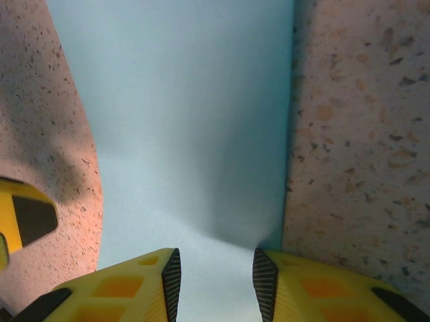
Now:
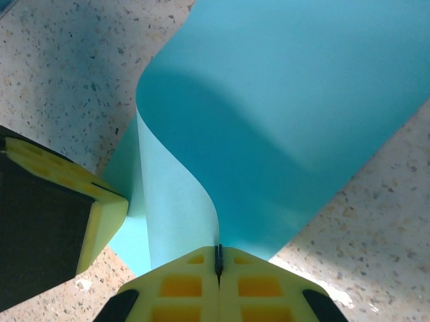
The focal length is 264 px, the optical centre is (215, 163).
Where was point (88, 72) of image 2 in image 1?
[45, 147]
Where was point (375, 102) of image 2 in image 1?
[233, 94]
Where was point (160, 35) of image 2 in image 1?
[66, 98]
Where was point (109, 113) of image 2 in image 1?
[68, 177]
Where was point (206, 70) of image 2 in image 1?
[102, 117]
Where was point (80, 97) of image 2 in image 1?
[49, 169]
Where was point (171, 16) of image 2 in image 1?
[65, 79]
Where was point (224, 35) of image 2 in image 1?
[99, 79]
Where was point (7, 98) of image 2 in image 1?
hidden
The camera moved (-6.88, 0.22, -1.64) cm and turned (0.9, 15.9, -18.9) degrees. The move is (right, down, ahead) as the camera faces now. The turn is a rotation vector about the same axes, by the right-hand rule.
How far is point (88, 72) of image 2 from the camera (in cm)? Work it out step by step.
In image 1: (45, 147)
Lens distortion: small
Without the rotation = (45, 147) rotated by (-0.9, -15.9, 18.9) degrees = (-63, 65)
Shift in x = -63 − 88 = -151 px
Pixels from centre = -63 − 215 = -278 px
Depth = (focal length × move right − pixels from centre × move ahead) / shift = (264 × (-6.88) − (-278) × (-1.64)) / (-151) = (-1816.32 − 455.92) / (-151) = -2272.24 / (-151) = 15.0 cm
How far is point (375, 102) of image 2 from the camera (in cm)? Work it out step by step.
In image 1: (233, 94)
Lens distortion: small
Without the rotation = (233, 94) rotated by (-0.9, -15.9, 18.9) degrees = (181, 95)
Shift in x = 181 − 375 = -194 px
Pixels from centre = 181 − 215 = -34 px
Depth = (focal length × move right − pixels from centre × move ahead) / shift = (264 × (-6.88) − (-34) × (-1.64)) / (-194) = (-1816.32 − 55.76) / (-194) = -1872.08 / (-194) = 9.6 cm
